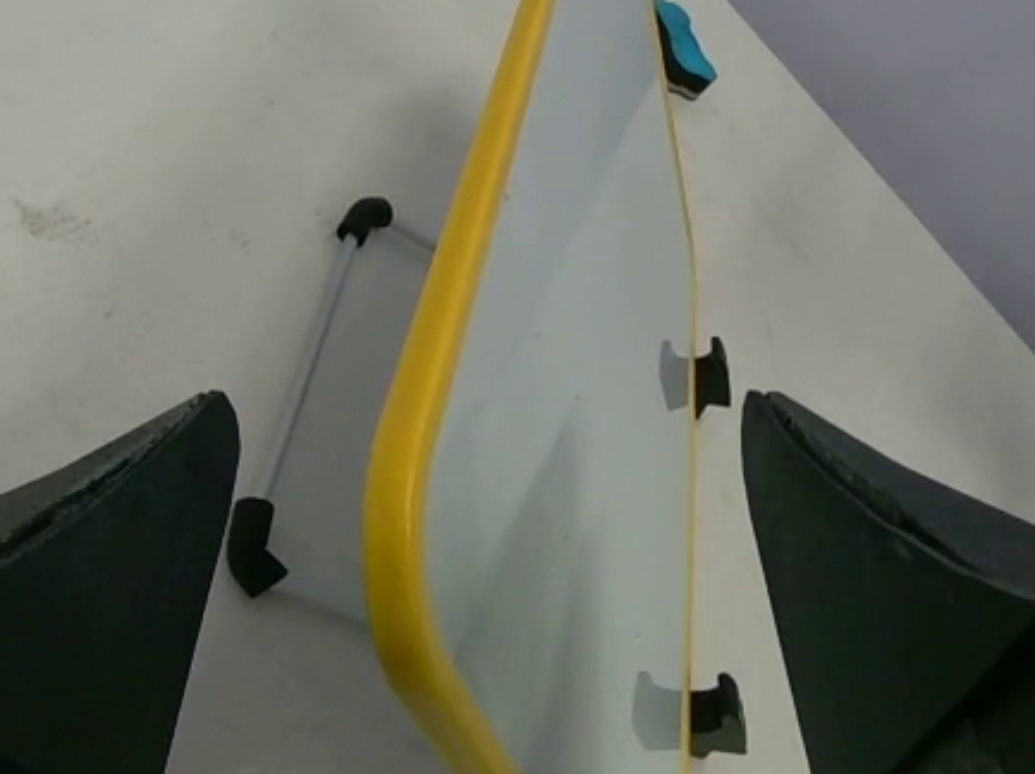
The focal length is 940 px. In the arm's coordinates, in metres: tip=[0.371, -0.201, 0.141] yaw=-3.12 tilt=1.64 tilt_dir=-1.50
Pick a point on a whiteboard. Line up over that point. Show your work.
Whiteboard: at (531, 467)
Where the gripper would land: (492, 417)
Error right in the picture: about 0.006 m
Error up in the picture: about -0.008 m
Picture right, in the arm's axes = (cos(yaw), sin(yaw)) = (cos(-3.12), sin(-3.12)) = (-1.000, -0.022)
Picture up, in the arm's axes = (-sin(yaw), cos(yaw)) = (0.022, -1.000)
Move = error right * picture right + error up * picture up = 0.006 * (-1.000, -0.022) + (-0.008) * (0.022, -1.000) = (-0.006, 0.008) m
Goal = tip + move = (0.371, -0.201) + (-0.006, 0.008) = (0.365, -0.193) m
Length of the move = sqrt((-0.006)^2 + 0.008^2) = 0.010 m
Lined up before the move (within 0.02 m)? 0.010 < 0.02, so yes
